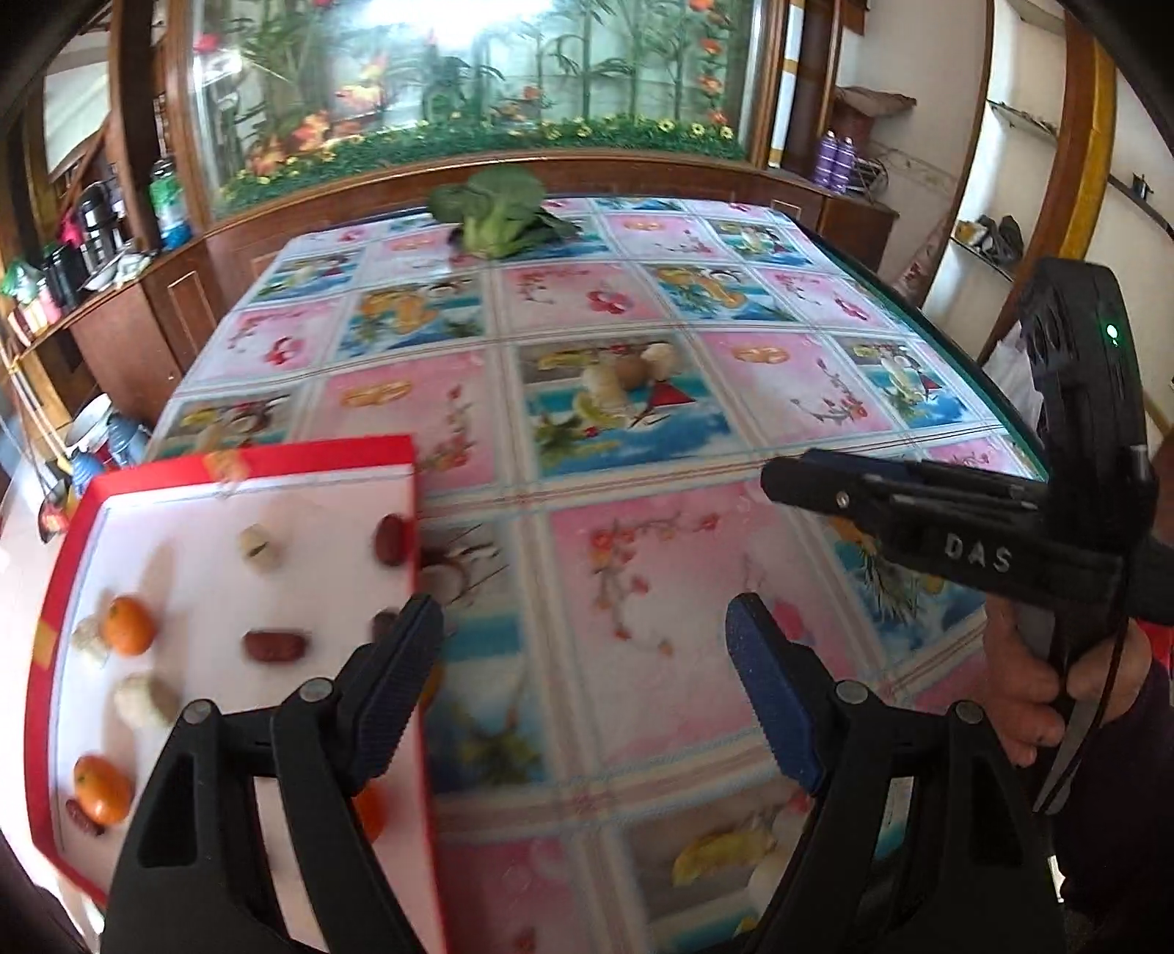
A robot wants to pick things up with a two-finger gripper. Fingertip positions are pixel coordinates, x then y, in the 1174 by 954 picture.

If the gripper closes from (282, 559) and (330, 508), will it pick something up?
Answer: No

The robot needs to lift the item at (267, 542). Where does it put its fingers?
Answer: [[239, 580], [290, 532]]

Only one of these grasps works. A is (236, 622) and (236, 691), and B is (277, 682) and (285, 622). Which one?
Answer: B

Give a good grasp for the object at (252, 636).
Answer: [[281, 616], [282, 688]]

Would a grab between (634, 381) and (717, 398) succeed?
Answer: No

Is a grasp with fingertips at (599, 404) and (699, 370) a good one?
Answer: No

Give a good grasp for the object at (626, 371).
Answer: [[601, 367], [683, 382]]

